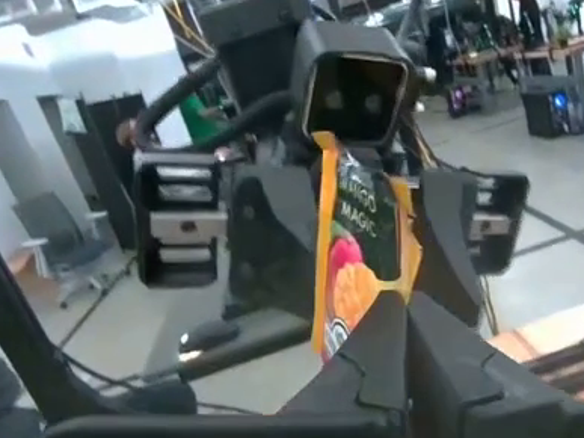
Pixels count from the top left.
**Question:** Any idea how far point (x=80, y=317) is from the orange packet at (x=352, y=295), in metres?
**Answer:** Looks like 4.442 m.

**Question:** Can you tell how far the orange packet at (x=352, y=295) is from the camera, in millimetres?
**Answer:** Looks like 124 mm.

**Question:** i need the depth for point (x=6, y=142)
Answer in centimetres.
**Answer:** Maybe 539.9 cm.

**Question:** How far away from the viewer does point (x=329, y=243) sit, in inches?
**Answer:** Estimated at 5.3 in.

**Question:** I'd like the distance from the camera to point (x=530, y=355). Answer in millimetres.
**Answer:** Depth: 723 mm.

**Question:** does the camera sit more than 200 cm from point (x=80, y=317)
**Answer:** Yep.

